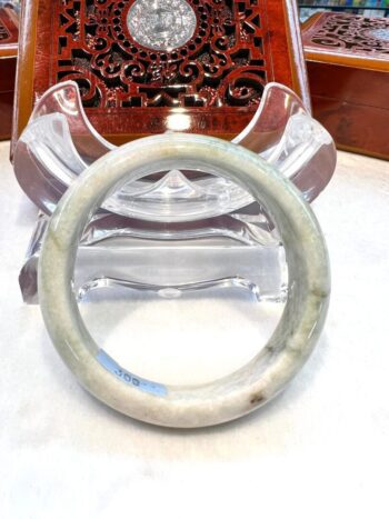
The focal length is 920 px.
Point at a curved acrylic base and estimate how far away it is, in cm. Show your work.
Location: (175, 188)
Opposite edges: (15, 161), (335, 157)
Size in the image = sqrt((335 - 15)^2 + (161 - 157)^2) = 320 px
Physical size ≈ 9.8 cm
Depth = focal length * physical size / size in the image = 920 * 9.8 / 320 = 28.2 cm
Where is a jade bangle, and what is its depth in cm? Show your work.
Location: (266, 360)
Opposite edges: (90, 167), (275, 393)
Size in the image = sqrt((275 - 90)^2 + (393 - 167)^2) = 292 px
Physical size ≈ 7.1 cm
Depth = focal length * physical size / size in the image = 920 * 7.1 / 292 = 22.4 cm
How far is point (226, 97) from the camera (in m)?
0.309
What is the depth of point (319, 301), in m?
0.224
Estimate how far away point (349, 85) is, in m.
0.345
